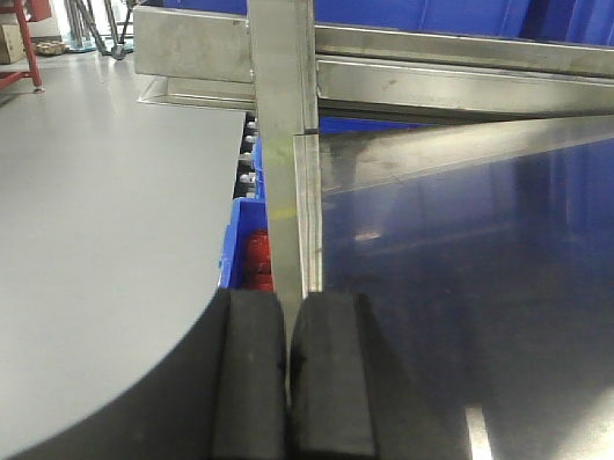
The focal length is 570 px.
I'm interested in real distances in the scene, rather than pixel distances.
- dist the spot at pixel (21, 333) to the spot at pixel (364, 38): 4.6 feet
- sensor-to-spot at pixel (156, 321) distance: 5.4 feet
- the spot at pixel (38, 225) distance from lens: 7.0 feet
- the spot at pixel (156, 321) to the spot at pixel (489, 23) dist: 4.1 feet
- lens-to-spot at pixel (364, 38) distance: 2.0 feet
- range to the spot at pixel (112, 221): 7.1 feet
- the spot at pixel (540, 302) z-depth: 1.1 feet
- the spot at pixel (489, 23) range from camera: 2.2 feet
